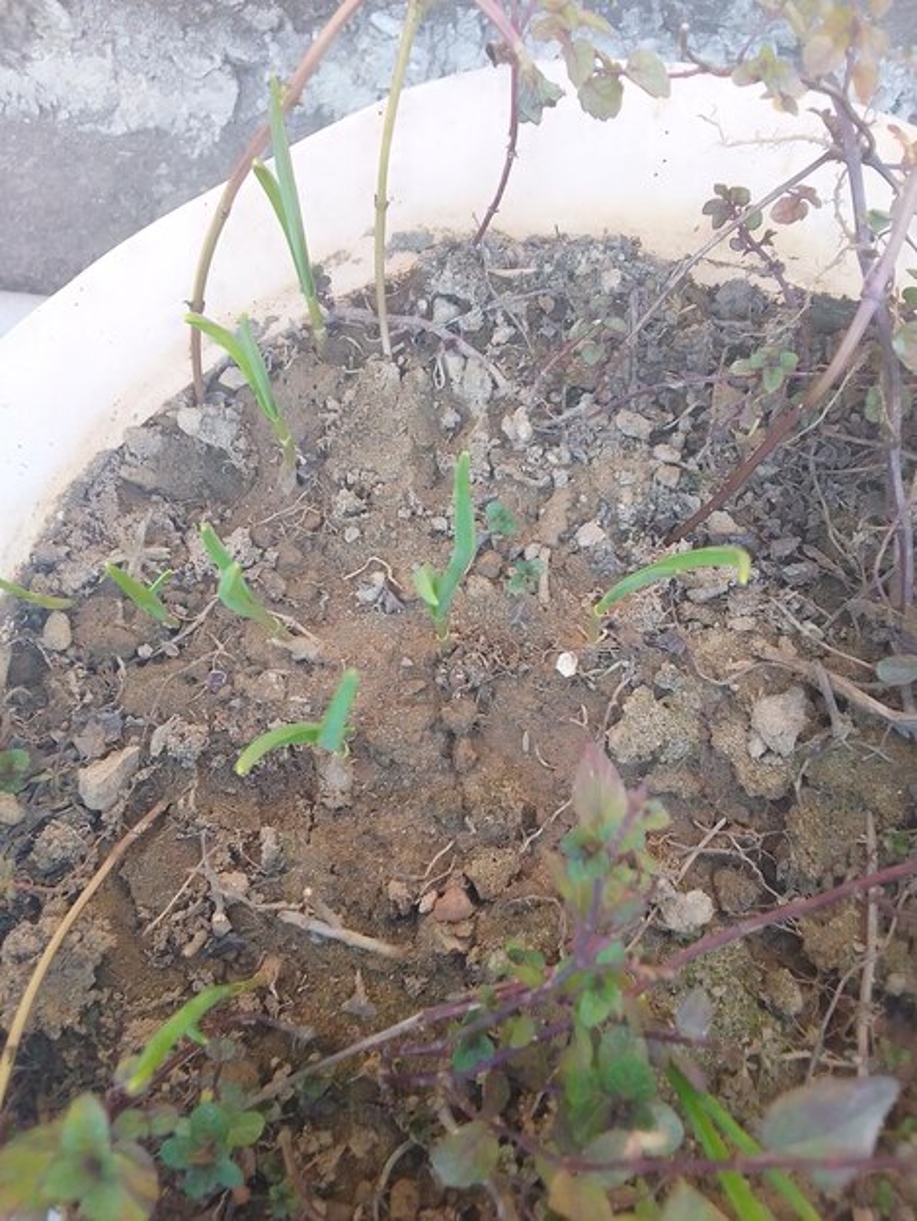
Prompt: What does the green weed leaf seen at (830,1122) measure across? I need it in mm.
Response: Around 19 mm, I'd say.

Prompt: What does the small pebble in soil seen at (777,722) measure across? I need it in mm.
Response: Around 13 mm, I'd say.

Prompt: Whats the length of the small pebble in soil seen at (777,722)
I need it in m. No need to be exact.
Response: About 0.02 m, I think.

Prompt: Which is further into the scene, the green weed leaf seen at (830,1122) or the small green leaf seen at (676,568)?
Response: The small green leaf is more distant.

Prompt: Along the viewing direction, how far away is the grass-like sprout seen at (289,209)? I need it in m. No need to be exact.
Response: Maybe 0.39 m.

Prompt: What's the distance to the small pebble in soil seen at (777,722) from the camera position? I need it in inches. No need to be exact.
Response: I'd estimate 16 in.

